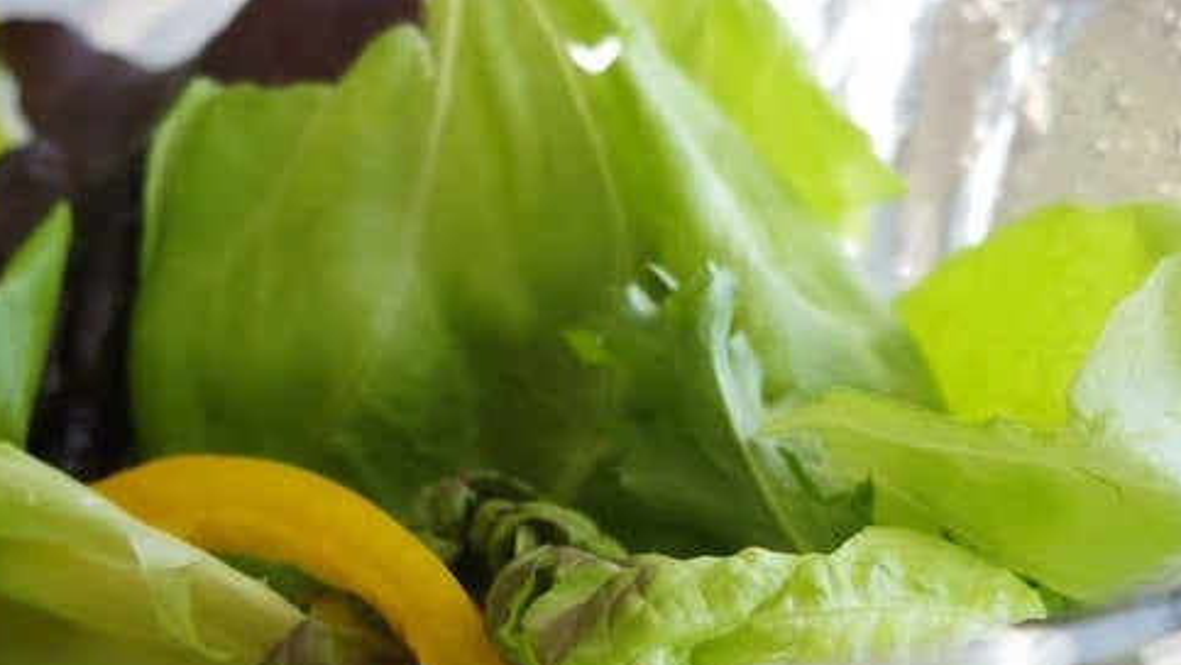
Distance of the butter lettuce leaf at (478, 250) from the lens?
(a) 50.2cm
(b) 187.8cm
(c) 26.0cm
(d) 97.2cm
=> a
